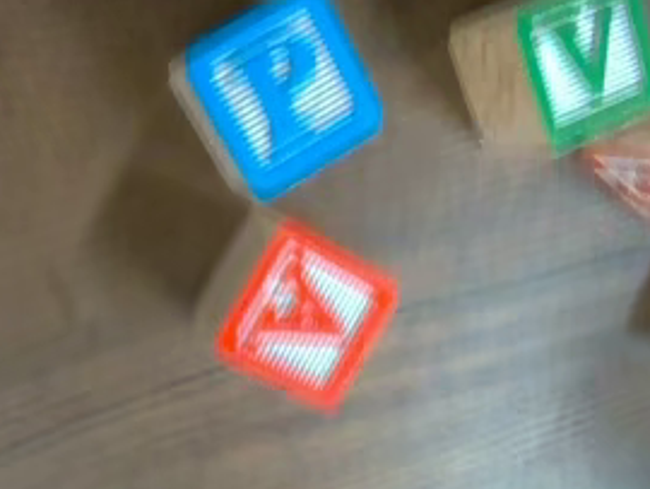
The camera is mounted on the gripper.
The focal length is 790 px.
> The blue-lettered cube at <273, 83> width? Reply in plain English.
It measures about 34 millimeters.
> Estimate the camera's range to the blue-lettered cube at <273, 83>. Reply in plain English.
Roughly 151 millimeters.
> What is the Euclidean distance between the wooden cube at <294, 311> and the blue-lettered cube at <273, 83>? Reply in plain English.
Roughly 46 millimeters.
